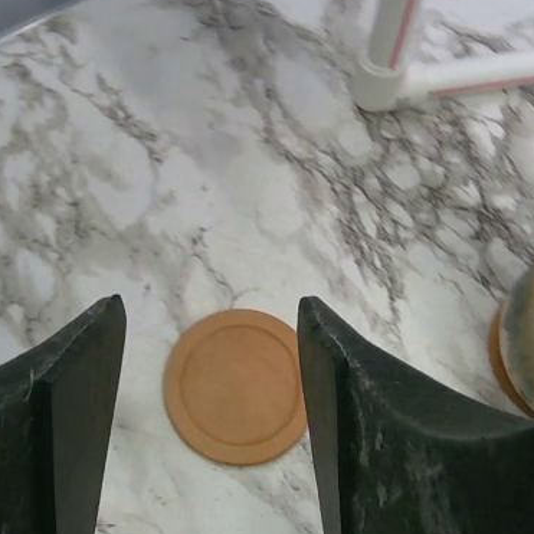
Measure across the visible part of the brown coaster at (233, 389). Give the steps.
True size ≈ 8.8 cm
Edges: (223, 311), (241, 463)
Size in pixels = √((241 - 223)² + (463 - 311)²) = 153 px
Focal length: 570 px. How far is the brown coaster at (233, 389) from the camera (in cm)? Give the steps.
Distance = focal length · true size / size in pixels = 570 · 8.8 / 153 = 32.8 cm
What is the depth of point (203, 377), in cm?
33.1
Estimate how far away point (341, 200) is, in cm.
38.8
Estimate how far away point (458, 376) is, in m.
0.332
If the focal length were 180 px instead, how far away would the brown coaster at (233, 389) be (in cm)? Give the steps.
Distance = focal length · true size / size in pixels = 180 · 8.8 / 153 = 10.4 cm
